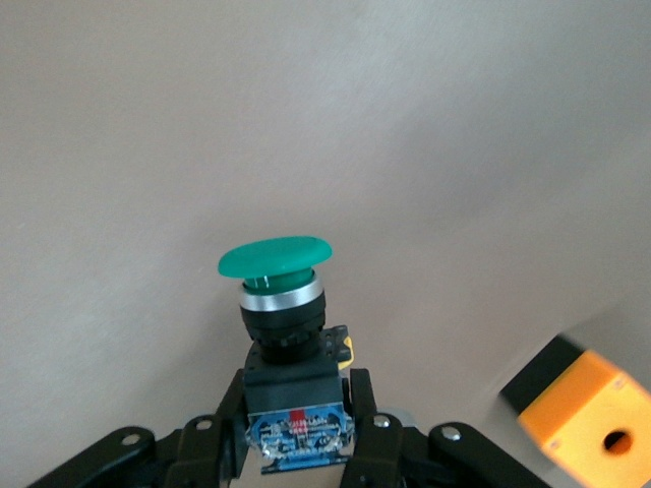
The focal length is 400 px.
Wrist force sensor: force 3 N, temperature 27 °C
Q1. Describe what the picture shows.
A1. A black gripper holds a green mushroom-shaped push button with a blue circuit board below it, while a yellow and black box with a round hole lies on a plain pale surface to the right.

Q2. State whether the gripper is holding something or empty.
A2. Holding something

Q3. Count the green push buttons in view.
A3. There is one green push button.

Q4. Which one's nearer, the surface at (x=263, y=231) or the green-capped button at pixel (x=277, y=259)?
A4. The green-capped button at pixel (x=277, y=259)

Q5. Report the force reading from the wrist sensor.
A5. The wrist sensor reads a force of 3 N.

